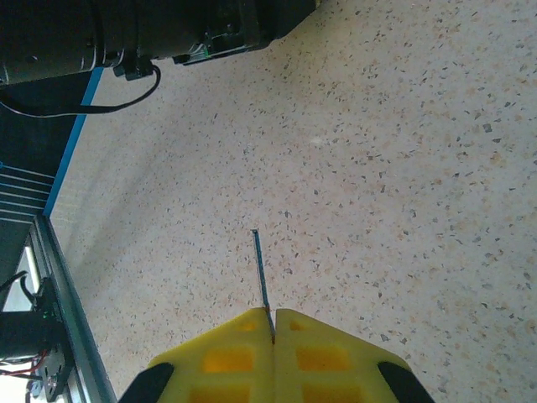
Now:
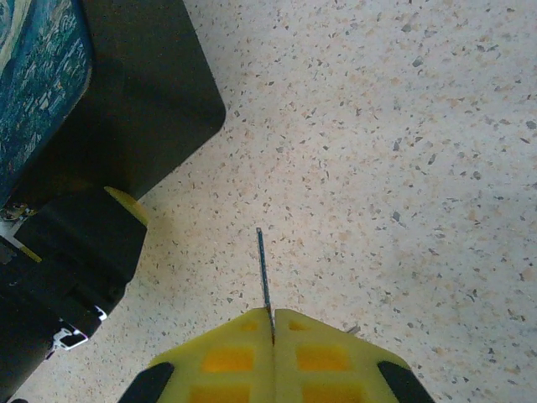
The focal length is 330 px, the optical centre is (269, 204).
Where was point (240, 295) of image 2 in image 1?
[402, 341]
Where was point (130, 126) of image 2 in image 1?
moved
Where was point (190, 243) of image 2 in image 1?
[351, 251]
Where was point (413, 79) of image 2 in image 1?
out of view
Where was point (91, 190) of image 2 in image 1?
moved
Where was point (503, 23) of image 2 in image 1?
out of view
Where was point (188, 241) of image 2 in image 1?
[350, 247]
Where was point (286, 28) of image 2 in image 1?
out of view
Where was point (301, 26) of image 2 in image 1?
out of view
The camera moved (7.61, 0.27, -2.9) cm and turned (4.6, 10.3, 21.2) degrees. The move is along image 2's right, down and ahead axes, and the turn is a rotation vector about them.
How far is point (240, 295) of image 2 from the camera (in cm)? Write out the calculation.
Same point in image 1: (402, 341)
Lens distortion: small
Without the rotation = (402, 341) rotated by (-4.6, -10.3, -21.2) degrees = (384, 317)
Disparity in x = 384 - 240 = 144 px
Pixels from centre = 384 - 269 = 115 px
Depth = (focal length * move right - pixels from centre * move ahead) / disparity = (330 * 7.61 - 115 * (-2.9)) / 144 = (2511.3 - (-333.5)) / 144 = 2844.8 / 144 = 19.8 cm
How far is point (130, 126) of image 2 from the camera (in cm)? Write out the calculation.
Same point in image 1: it moved, so can't triangulate
Depth: about 15.7 cm
